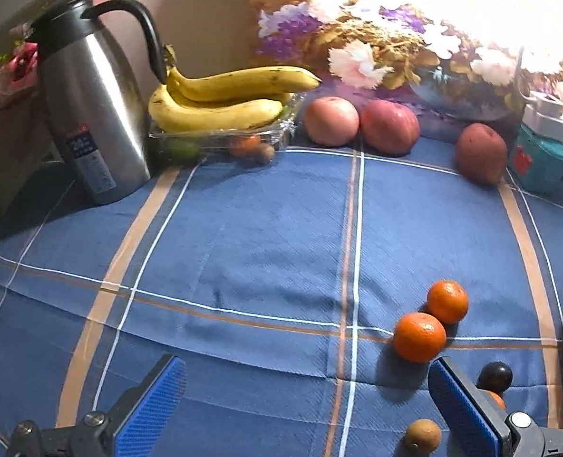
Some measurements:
What distance is pixel column 442, row 102 from the camera at? Answer in centimetres.
roughly 35.6cm

What's the front-to-back distance from pixel column 291, row 440 to pixel column 322, row 123, relative to the camera? Answer in centimetres.
roughly 18.9cm

what's the real distance pixel column 419, row 440 to pixel column 291, row 440
Answer in centimetres.
roughly 8.8cm

What's the as-the-crow-flies distance from pixel column 442, row 102 to pixel column 255, row 233? Answer in centimetres.
roughly 33.4cm

